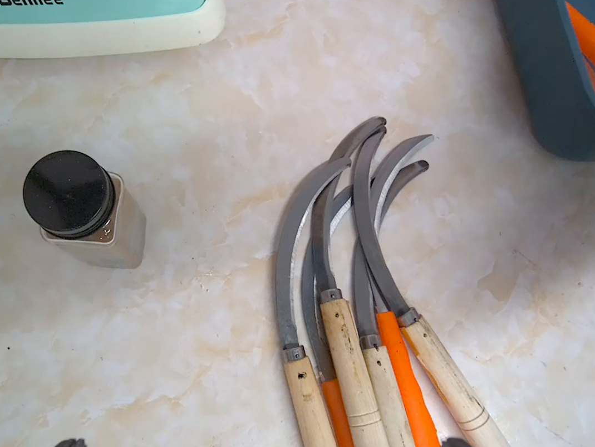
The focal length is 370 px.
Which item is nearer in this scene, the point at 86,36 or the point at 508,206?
the point at 86,36

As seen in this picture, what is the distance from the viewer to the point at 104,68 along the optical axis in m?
0.312

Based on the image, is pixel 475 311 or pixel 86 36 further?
pixel 475 311

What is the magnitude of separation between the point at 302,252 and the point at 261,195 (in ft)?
0.186

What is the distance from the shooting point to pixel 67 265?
264 mm

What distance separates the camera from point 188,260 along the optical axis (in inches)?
11.28

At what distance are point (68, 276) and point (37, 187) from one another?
0.352ft

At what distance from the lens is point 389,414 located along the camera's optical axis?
10.50 inches

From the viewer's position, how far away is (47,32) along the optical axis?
0.275m

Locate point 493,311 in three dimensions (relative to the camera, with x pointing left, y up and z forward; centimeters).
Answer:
(-16.5, -7.2, 33.6)

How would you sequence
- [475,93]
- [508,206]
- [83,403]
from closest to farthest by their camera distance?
[83,403], [508,206], [475,93]

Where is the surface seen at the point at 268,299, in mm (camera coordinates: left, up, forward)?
(24, -57, 293)

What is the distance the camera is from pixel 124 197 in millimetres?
212

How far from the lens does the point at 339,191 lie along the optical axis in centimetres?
33.0

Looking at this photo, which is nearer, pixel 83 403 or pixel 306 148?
pixel 83 403

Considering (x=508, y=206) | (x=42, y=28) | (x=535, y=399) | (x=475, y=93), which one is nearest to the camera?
(x=42, y=28)

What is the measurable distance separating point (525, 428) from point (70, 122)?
0.437 meters

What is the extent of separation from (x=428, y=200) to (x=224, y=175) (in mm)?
182

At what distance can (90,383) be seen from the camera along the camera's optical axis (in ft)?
0.809

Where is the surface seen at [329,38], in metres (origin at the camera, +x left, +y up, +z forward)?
(-0.028, 0.163, 0.372)

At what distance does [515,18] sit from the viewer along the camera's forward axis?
39.1 cm
